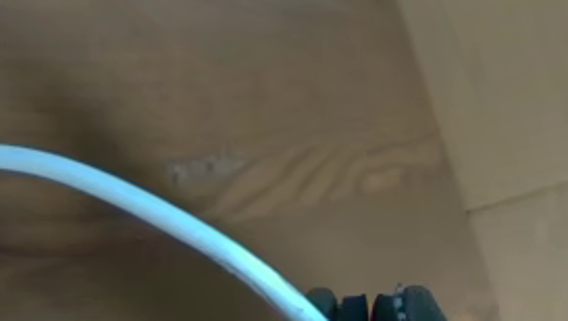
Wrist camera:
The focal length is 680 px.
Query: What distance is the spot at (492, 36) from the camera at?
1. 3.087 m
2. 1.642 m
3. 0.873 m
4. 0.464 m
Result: 3
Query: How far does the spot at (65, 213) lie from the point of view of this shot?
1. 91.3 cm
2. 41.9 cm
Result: 2
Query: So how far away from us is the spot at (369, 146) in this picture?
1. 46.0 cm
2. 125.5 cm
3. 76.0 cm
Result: 3
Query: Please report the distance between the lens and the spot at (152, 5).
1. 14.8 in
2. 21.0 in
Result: 2
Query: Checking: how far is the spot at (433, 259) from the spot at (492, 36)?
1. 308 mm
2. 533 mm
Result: 1
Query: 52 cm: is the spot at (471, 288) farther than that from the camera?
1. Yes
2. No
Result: 1
